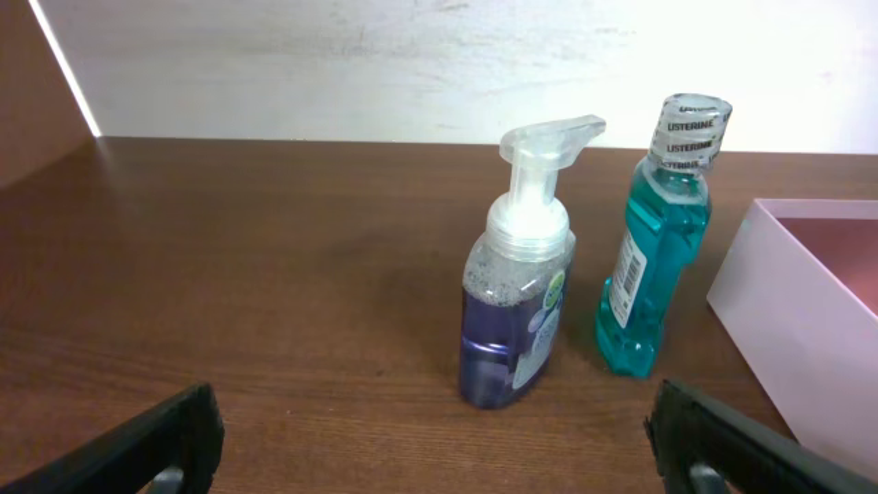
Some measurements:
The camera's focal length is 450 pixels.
Counting only the direction the gripper points, the teal bottle near [668, 198] is ahead of the jaw tips by 15 cm.
Relative to the end effector, the teal bottle near [668, 198] falls on the right.
